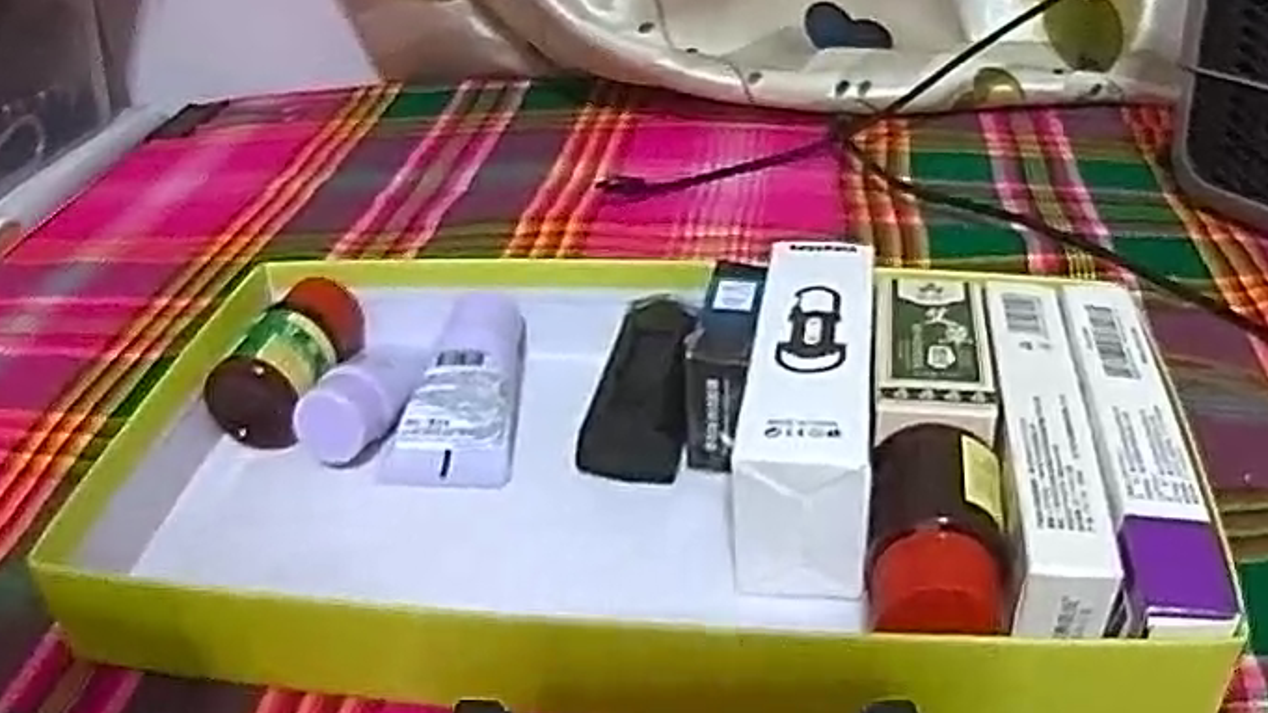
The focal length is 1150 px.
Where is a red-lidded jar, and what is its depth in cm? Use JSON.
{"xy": [935, 544], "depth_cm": 24.3}
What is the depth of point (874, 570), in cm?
25.1
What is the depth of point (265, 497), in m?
0.310
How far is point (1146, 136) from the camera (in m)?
0.517
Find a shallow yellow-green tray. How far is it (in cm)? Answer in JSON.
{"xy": [634, 646], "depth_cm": 22.8}
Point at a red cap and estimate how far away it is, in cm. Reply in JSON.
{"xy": [324, 309], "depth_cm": 34.3}
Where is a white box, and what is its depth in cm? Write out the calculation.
Position in the image: (810, 442)
Edge pixels: (737, 428), (869, 435)
Size in the image = sqrt((869 - 737)**2 + (435 - 428)**2) = 132 px
True size ~ 2.9 cm
Depth = focal length * true size / size in the image = 1150 * 2.9 / 132 = 25.3 cm
